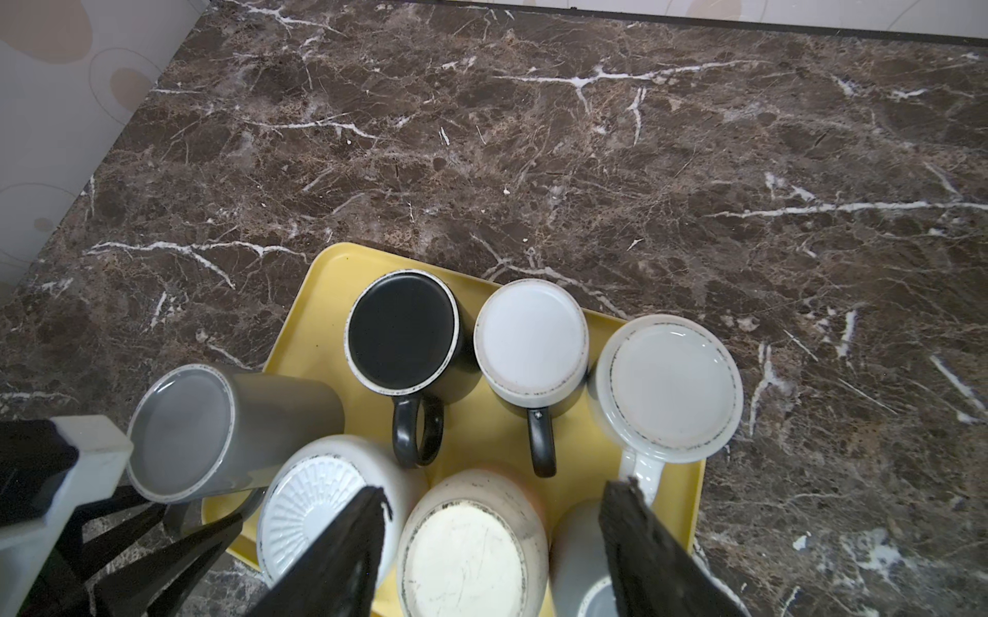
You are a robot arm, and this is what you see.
(1) Which lateral direction should the end effector move to get clear of the grey mug?
[A] left [B] right
Solution: [B]
(2) Which direction, right or left, would a robot push the grey mug to get it to the yellow tray @ (481,427)?
[A] left [B] right
Solution: [B]
